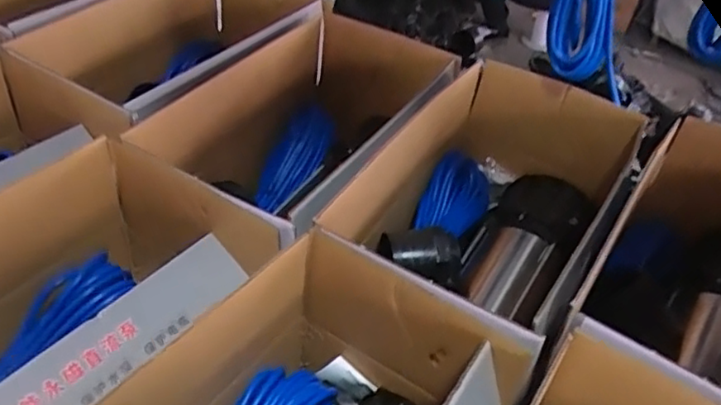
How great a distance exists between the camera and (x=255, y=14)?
3.359 ft

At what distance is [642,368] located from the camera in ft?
1.59

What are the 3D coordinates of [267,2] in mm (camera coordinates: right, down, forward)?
(-151, -325, 1031)

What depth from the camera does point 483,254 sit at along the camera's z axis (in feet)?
2.62

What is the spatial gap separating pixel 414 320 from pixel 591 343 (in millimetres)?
141

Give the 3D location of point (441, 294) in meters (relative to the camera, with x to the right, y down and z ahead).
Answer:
(0.067, 0.075, 0.519)

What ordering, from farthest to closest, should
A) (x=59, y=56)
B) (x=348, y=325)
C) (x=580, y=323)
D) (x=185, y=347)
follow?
(x=59, y=56)
(x=348, y=325)
(x=580, y=323)
(x=185, y=347)

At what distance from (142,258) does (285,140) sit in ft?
0.88

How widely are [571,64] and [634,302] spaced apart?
0.29 m

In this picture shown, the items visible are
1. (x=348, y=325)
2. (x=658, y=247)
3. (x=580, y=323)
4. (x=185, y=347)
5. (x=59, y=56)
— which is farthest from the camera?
(x=59, y=56)

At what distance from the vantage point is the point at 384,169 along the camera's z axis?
67.9 cm

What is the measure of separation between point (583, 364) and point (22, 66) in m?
0.66

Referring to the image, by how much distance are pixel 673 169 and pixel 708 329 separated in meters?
0.19

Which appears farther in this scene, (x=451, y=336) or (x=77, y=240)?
(x=77, y=240)

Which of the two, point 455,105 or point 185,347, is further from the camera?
point 455,105

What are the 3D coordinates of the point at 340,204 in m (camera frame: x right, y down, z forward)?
(-0.019, 0.002, 0.596)

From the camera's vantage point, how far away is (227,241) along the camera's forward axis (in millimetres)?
657

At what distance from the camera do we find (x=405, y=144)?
71.5cm

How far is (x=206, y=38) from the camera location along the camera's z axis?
3.328 ft

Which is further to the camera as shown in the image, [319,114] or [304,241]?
[319,114]

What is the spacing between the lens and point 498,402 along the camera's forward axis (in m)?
0.51

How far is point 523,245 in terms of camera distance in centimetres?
79.8

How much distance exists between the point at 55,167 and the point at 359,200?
29.0cm
